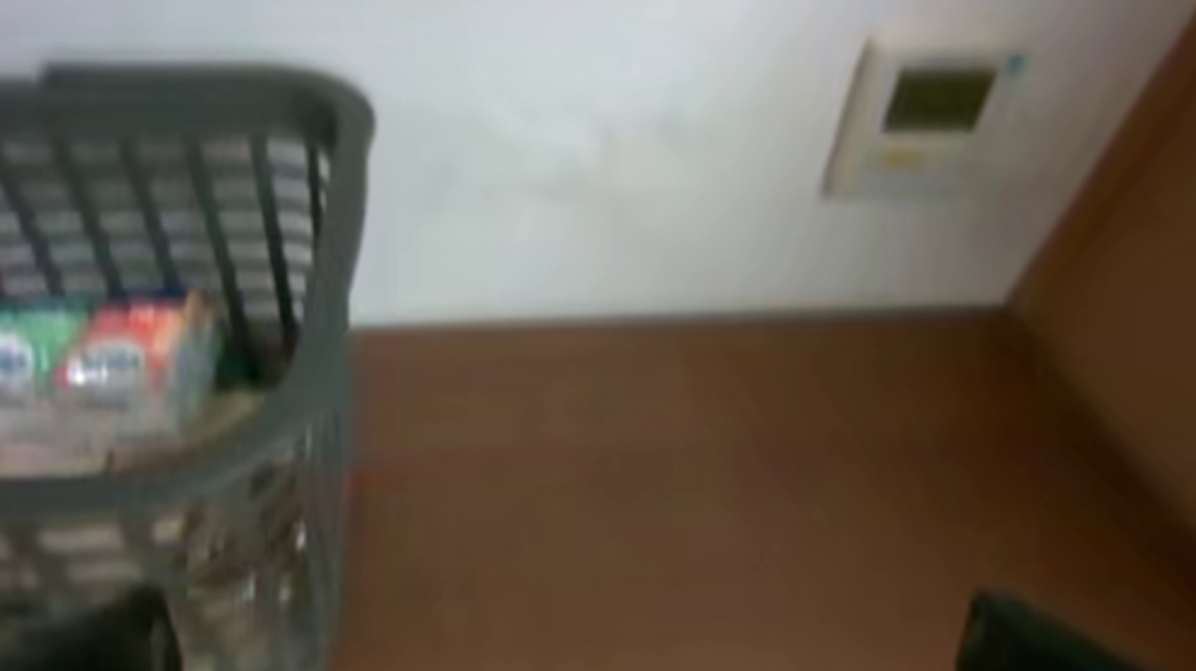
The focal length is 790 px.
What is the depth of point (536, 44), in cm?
55.1
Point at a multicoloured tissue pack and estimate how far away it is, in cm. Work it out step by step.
Pixel: (76, 378)
Edge pixels: (3, 310), (10, 441)
Span in pixels = √((10 − 3)² + (441 − 310)²) = 131 px
Real span ≈ 6.5 cm
Distance from the camera = focal length × real span ÷ span in pixels = 790 × 6.5 ÷ 131 = 39.2 cm
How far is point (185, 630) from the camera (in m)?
0.336
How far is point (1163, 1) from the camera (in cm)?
58.8
